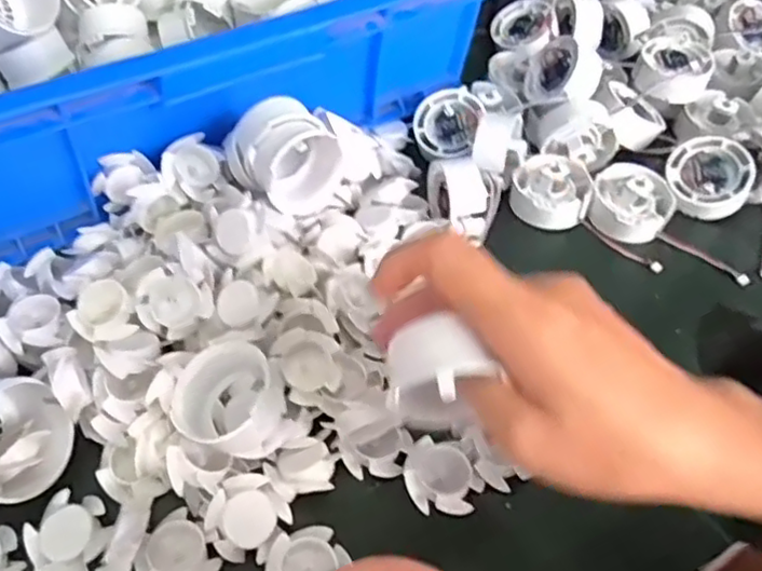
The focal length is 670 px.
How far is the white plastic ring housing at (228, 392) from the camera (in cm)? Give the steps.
Edges: (232, 340), (232, 456)
Actual size ≈ 5.9 cm
Size in pixels = 456 - 340 = 116 px
Distance from the camera = focal length × actual size / size in pixels = 670 × 5.9 / 116 = 34.1 cm
